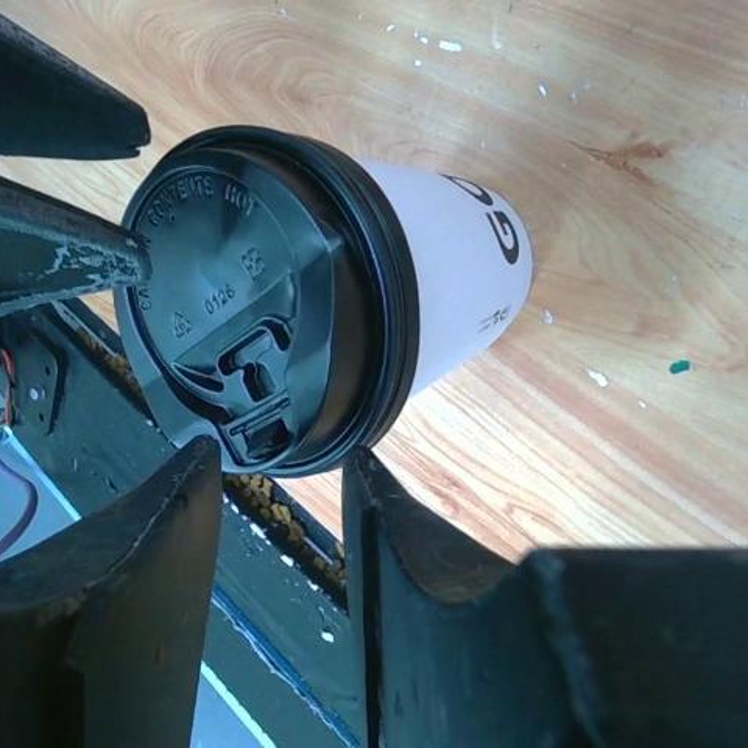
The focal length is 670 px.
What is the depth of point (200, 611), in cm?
12.5
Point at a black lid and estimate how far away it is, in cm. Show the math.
Location: (270, 320)
Edges: (267, 131), (267, 471)
Size in pixels = 471 − 131 = 340 px
Physical size ≈ 7.8 cm
Depth = focal length × physical size / size in pixels = 670 × 7.8 / 340 = 15.4 cm
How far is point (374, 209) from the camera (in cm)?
14.5
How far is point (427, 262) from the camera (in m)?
0.16
